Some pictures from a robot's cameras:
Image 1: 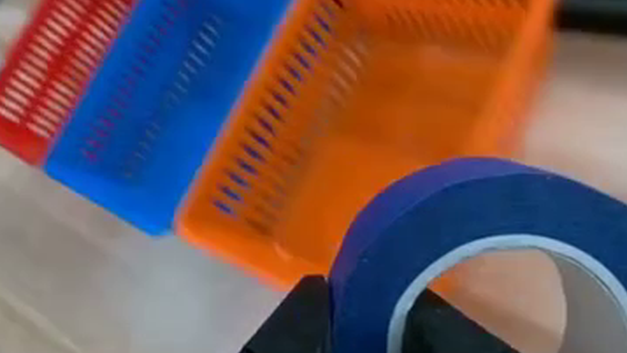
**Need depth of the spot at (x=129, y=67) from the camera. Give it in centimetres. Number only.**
32.6

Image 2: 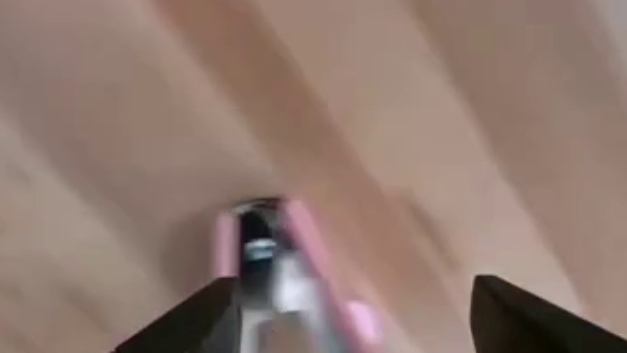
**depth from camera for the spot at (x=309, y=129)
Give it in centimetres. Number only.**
12.8

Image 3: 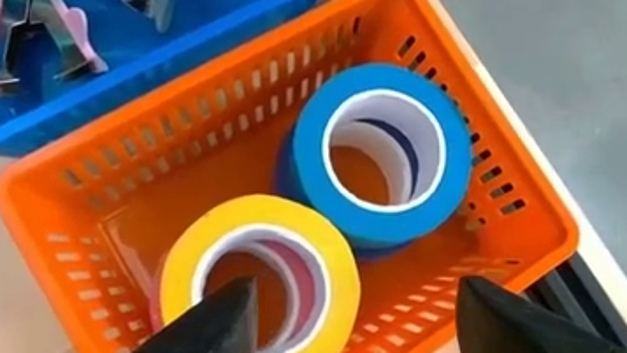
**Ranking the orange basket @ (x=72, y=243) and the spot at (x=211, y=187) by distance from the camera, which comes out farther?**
spot at (x=211, y=187)

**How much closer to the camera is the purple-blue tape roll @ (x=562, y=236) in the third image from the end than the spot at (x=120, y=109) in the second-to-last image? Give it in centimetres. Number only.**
3.8

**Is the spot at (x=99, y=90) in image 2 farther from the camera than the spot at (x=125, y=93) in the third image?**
nope

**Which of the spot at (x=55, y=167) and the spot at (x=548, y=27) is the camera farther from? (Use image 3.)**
spot at (x=548, y=27)

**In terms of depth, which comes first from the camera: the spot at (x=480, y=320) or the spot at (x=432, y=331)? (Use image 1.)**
spot at (x=432, y=331)

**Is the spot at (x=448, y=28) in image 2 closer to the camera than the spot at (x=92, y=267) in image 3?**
yep

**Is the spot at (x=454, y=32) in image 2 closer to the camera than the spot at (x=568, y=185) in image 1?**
nope

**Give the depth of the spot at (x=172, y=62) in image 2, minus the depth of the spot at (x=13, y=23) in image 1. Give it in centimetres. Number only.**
-41.9

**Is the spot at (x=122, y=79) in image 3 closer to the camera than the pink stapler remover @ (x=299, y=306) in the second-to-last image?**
nope

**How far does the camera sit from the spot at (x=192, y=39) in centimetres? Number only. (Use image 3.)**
18.5

